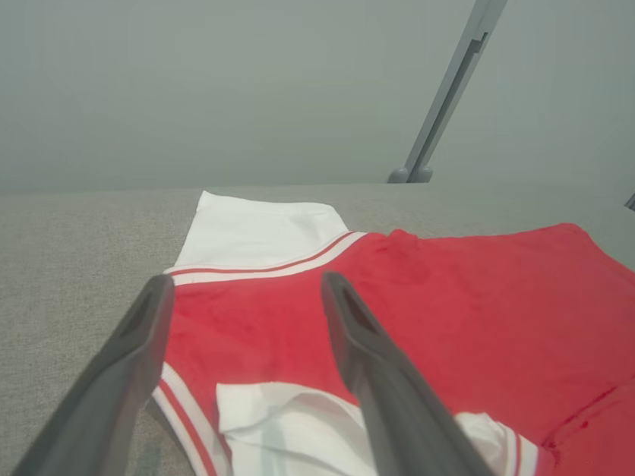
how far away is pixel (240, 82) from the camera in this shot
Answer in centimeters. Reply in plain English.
Estimated at 57.3 cm.

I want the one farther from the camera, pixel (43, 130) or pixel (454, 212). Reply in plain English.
That would be pixel (43, 130).

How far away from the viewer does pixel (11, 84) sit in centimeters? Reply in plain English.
About 43.5 cm.

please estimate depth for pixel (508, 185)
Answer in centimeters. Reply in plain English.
It's about 55.1 cm away.

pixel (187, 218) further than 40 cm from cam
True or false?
False

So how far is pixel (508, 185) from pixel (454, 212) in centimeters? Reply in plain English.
Around 17.9 cm, point to point.

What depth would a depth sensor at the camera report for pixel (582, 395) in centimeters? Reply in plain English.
Its depth is about 23.8 cm.

